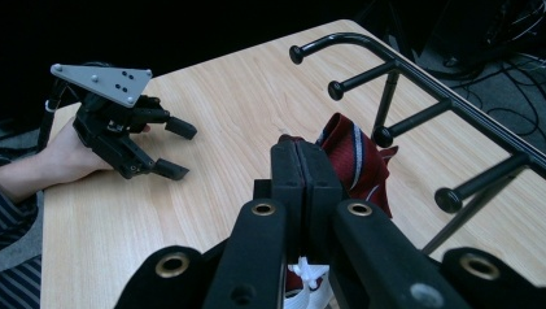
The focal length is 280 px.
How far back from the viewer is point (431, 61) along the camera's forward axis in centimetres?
144.9

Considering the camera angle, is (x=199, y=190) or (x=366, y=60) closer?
(x=199, y=190)

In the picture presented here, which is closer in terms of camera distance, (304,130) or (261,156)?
(261,156)

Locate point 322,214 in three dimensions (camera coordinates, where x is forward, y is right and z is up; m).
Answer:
(0.081, 0.014, -0.017)

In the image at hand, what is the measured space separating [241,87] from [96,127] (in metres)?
0.23

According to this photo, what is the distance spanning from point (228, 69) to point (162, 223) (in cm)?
29.4

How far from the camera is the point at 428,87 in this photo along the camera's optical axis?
0.17 meters

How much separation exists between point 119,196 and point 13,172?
0.12 m

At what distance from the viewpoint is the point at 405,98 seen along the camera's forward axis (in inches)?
17.12

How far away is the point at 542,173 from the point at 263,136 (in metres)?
0.30

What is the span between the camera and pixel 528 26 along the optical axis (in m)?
1.32

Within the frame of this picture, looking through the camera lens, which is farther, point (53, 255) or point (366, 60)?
point (366, 60)

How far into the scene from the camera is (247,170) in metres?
0.37

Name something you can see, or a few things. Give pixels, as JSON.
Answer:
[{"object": "tie", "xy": [357, 160]}]

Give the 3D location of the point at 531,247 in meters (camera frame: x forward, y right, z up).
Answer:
(0.291, 0.266, -0.096)

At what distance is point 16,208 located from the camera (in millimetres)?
337

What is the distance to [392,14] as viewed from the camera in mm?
1269

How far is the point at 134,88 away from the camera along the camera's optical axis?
0.29 m
